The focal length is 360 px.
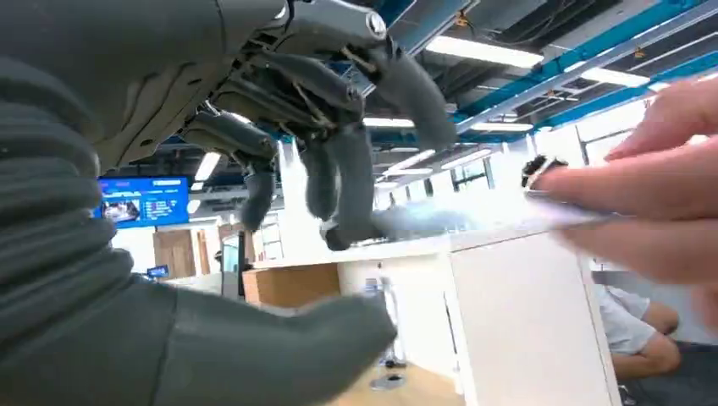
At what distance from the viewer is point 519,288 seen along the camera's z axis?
1.058 feet

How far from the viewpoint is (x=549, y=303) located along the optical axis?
1.073 ft
